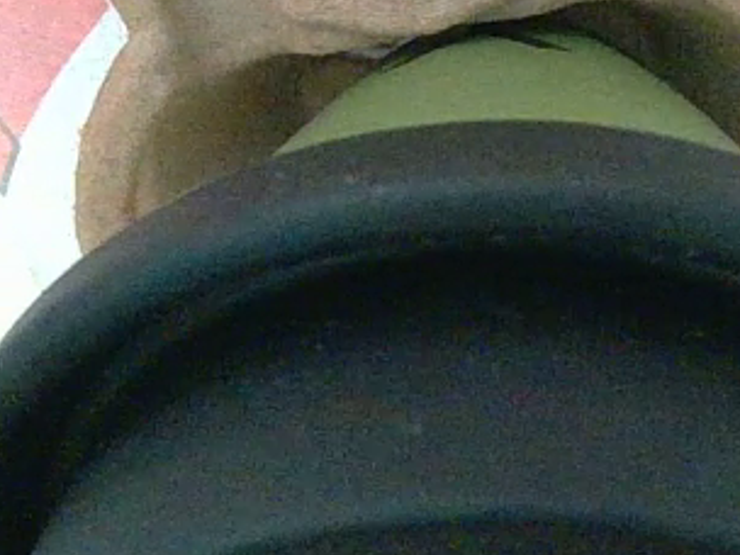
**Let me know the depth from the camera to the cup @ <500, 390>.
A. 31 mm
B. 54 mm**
B

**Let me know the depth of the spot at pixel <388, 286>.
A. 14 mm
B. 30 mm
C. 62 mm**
C

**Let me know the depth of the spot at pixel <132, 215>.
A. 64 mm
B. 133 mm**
B

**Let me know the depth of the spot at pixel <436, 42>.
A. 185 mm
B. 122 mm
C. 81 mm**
B

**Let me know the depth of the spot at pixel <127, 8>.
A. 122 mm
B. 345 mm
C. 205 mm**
A

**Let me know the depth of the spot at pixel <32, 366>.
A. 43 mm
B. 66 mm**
B

